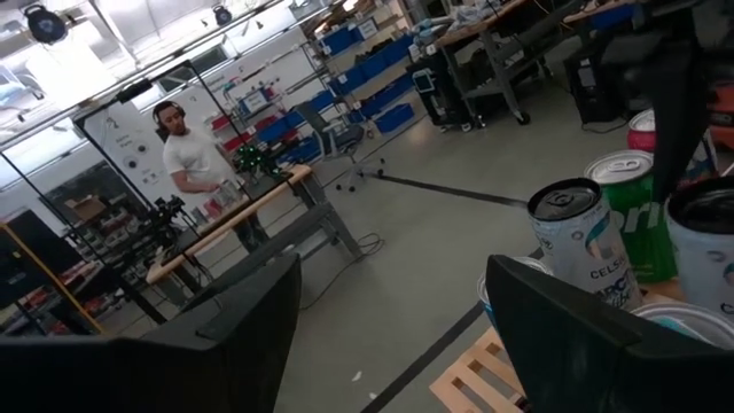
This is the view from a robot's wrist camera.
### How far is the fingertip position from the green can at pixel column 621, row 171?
31.5 centimeters

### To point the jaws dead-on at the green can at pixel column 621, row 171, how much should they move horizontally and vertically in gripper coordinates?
right 21.6 centimeters and down 2.5 centimeters

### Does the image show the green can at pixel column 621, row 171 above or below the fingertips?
above

